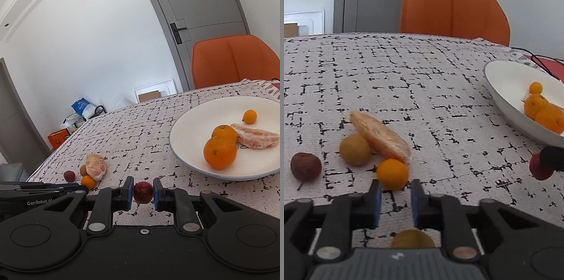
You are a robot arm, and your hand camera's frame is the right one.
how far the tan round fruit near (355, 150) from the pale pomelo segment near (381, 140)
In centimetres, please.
2.2
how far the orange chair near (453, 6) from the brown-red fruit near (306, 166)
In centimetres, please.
80.9
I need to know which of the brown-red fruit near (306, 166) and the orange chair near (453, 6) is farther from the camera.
orange chair
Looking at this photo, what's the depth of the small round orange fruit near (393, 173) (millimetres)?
170
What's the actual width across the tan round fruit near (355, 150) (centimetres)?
2.5
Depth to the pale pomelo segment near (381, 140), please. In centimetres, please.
18.4
